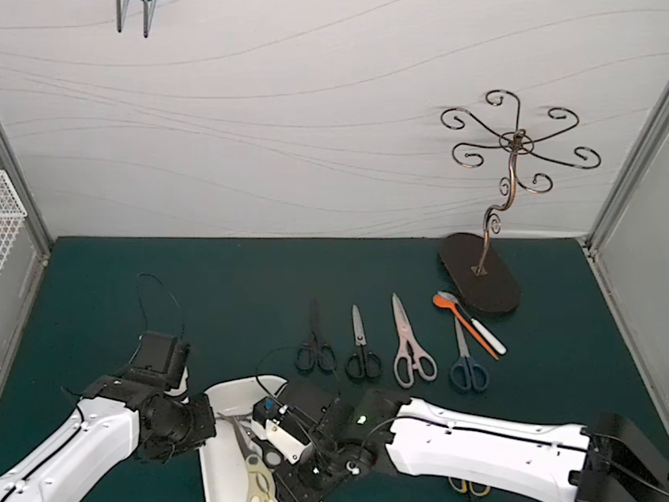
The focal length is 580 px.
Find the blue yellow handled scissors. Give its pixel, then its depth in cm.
(466, 373), 102.6 cm
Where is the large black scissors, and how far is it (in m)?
(319, 353), 1.060 m
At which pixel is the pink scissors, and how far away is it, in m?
(413, 361), 1.043 m
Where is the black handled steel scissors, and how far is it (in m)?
(365, 363), 1.038 m
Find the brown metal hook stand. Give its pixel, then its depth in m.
(480, 268), 1.160 m
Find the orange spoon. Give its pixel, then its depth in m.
(438, 301), 1.140 m
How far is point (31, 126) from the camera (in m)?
1.04
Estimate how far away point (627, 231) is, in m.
1.19
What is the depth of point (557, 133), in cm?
94.7
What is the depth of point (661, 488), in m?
0.49
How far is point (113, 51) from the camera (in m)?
0.94
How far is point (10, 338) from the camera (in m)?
1.14
